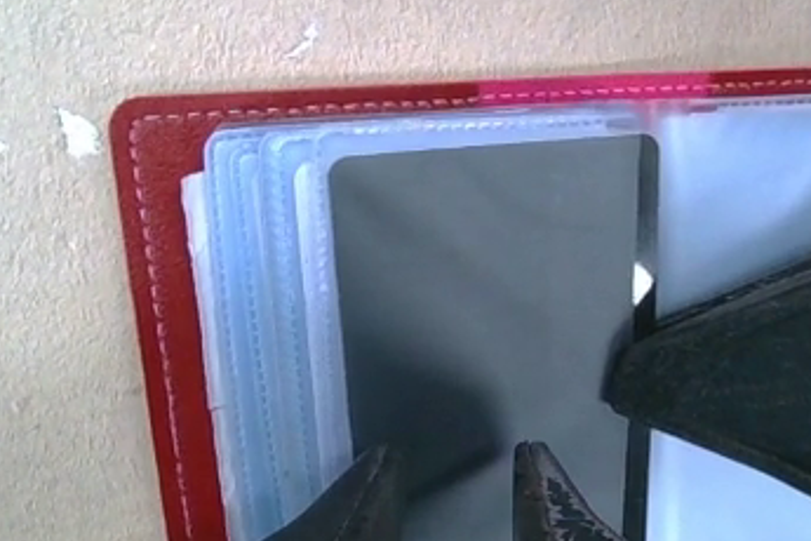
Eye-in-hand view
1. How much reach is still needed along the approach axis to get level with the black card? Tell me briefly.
About 2.5 centimetres, forward only.
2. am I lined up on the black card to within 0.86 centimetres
no
